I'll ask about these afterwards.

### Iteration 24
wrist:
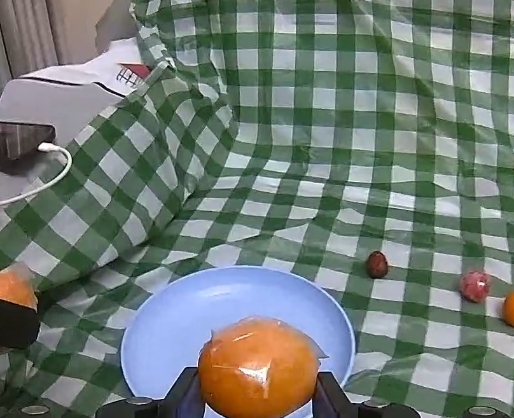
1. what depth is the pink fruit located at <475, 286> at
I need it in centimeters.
Depth: 44.6 centimetres.
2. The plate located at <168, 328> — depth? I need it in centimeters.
42.9 centimetres.
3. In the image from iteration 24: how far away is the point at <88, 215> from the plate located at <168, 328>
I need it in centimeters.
Around 14.4 centimetres, point to point.
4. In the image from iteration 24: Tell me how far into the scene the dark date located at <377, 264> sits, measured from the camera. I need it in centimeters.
That's 49.7 centimetres.

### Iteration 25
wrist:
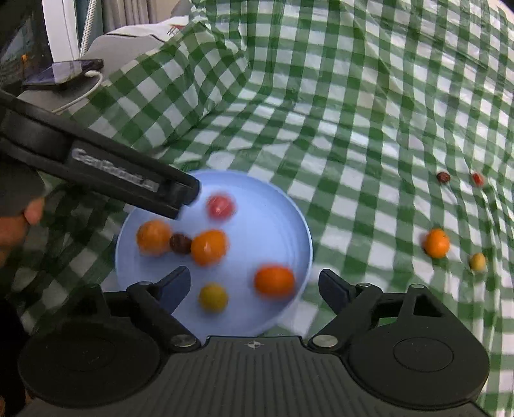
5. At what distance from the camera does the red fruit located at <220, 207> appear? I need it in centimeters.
The camera is 26.3 centimetres from the red fruit located at <220, 207>.
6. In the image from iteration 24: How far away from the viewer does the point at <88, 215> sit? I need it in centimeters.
The point at <88, 215> sits about 46.8 centimetres away.
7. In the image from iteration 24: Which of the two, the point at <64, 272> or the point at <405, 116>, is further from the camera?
The farther one is the point at <405, 116>.
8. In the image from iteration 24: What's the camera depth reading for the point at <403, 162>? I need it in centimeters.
Maybe 66.4 centimetres.
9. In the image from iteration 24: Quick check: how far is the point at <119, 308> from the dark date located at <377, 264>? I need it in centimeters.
About 27.3 centimetres, straight-line.
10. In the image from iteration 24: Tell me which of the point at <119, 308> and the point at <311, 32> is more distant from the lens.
The more distant is the point at <311, 32>.
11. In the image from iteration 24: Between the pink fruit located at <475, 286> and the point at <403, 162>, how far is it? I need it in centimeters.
I'd say 26.2 centimetres.
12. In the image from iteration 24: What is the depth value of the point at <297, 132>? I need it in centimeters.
Maybe 71.7 centimetres.
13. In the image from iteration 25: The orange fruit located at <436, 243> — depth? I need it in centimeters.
It's about 24.2 centimetres away.
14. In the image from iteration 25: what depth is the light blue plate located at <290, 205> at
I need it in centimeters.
The depth is 26.7 centimetres.
